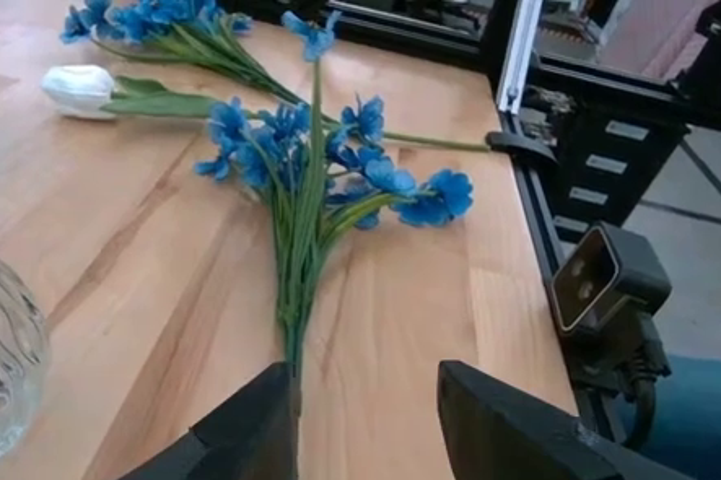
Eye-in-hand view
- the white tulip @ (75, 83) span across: 44mm
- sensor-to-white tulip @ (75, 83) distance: 351mm
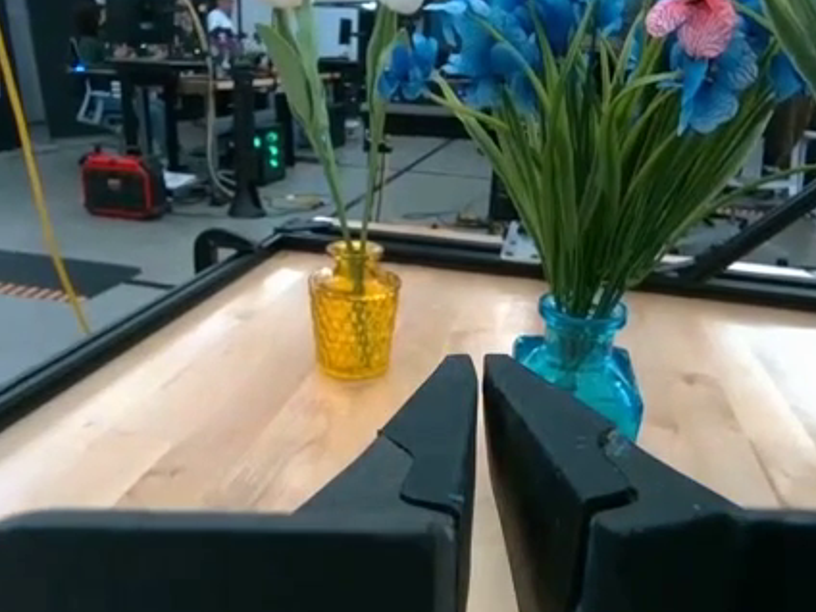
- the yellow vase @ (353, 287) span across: 67mm
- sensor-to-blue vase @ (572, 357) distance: 328mm
